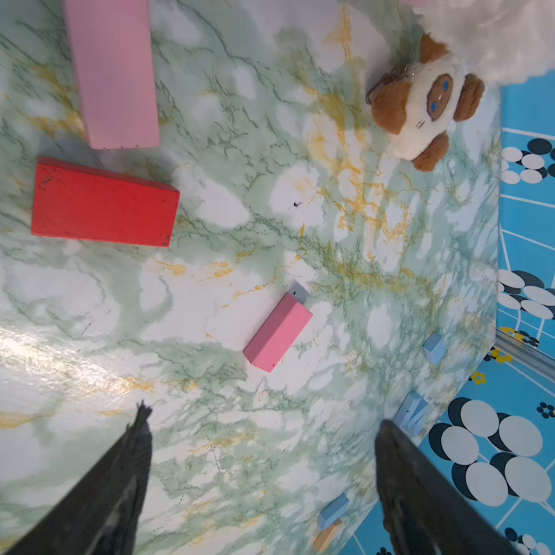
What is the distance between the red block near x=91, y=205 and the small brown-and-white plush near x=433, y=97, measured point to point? 23.4 cm.
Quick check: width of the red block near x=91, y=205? 3.1 cm.
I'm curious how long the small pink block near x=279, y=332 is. 6.2 cm.
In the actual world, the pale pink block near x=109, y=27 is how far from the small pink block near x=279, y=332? 21.4 cm.
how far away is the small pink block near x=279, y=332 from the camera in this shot 26.3 cm.
